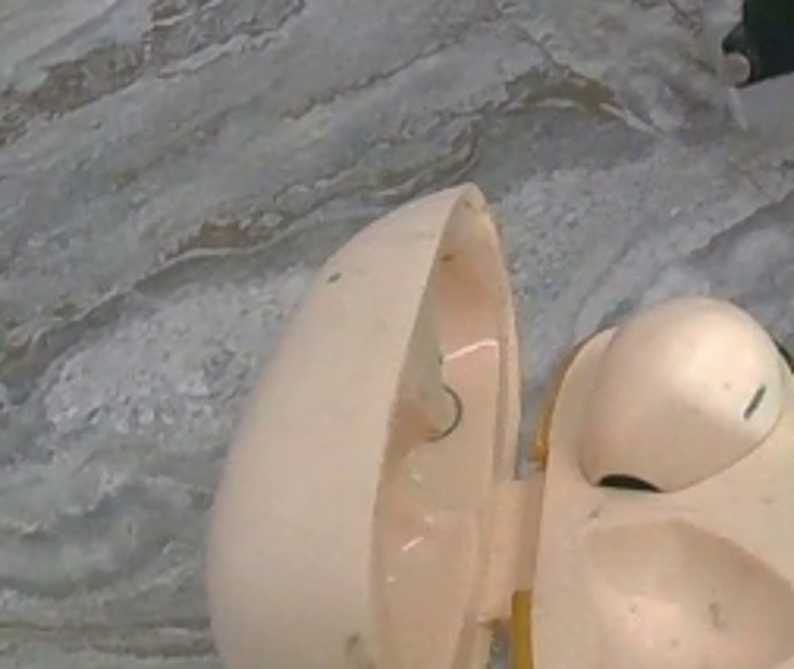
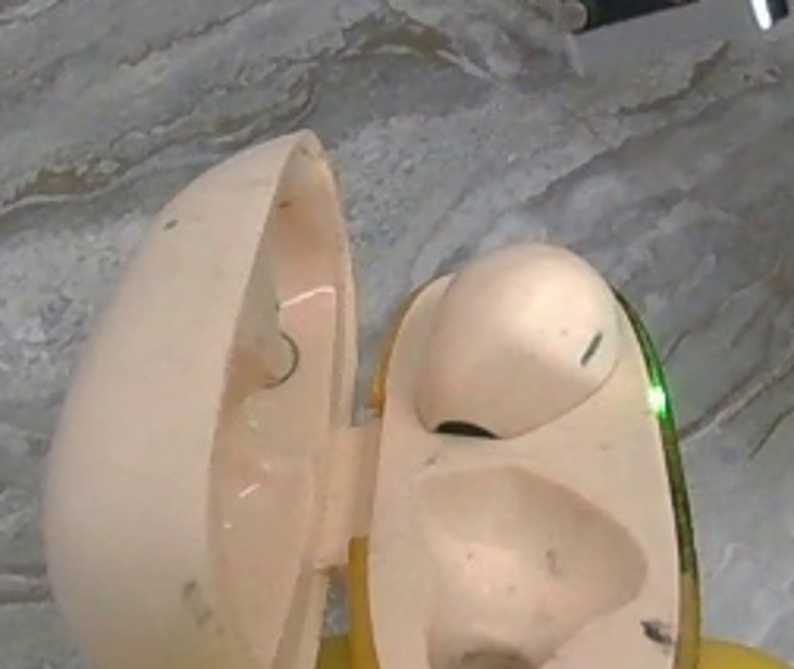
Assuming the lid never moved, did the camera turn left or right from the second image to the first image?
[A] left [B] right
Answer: A
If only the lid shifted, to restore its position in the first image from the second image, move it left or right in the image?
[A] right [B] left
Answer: A
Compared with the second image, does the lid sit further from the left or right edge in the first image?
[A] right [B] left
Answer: B
